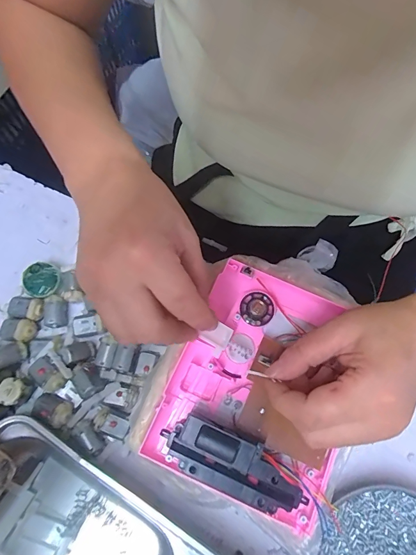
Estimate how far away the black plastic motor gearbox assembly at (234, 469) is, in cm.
24.4
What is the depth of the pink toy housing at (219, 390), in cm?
27.1
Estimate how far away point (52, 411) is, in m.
0.27
